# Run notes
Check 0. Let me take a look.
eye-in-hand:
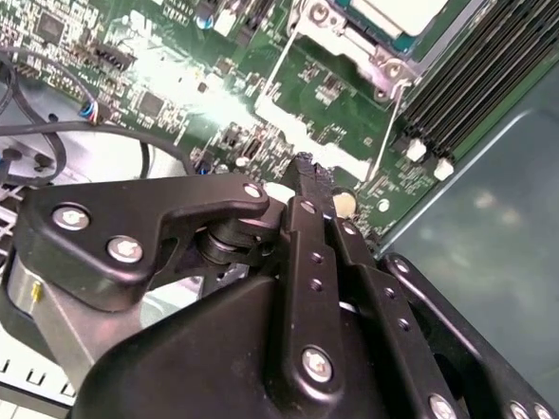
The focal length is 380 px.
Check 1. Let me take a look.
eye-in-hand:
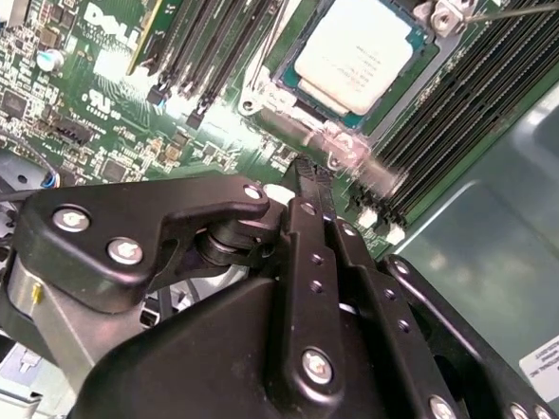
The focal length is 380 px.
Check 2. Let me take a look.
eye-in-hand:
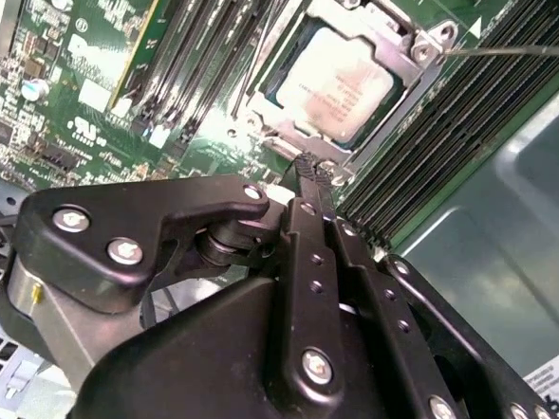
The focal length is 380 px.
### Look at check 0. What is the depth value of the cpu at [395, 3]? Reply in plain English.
The estimated depth of the cpu at [395, 3] from the camera is 17.0 cm.

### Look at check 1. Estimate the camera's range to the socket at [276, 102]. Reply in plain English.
In camera coordinates, the socket at [276, 102] has a depth of 18.5 cm.

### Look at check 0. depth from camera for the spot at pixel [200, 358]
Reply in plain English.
The camera is separated from the spot at pixel [200, 358] by 6.1 cm.

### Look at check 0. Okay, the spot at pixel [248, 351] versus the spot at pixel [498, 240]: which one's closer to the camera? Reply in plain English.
Of the spot at pixel [248, 351] and the spot at pixel [498, 240], the one in front from the camera's view is the spot at pixel [248, 351].

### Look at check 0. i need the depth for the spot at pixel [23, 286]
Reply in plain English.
The spot at pixel [23, 286] is at a depth of 7.0 cm.

